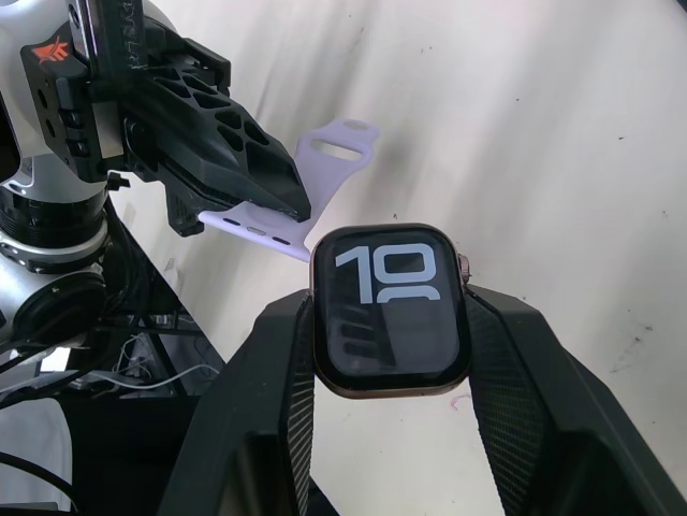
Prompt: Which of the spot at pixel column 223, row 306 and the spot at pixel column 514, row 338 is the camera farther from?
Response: The spot at pixel column 223, row 306

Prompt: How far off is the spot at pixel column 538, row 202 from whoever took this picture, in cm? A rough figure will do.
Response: 16 cm

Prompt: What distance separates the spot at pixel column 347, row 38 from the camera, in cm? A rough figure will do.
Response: 26 cm

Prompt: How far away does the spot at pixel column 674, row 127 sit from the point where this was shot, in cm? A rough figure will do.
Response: 13 cm

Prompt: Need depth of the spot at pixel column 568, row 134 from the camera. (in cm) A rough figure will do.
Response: 15 cm

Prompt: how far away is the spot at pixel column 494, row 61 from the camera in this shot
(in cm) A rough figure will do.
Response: 18 cm

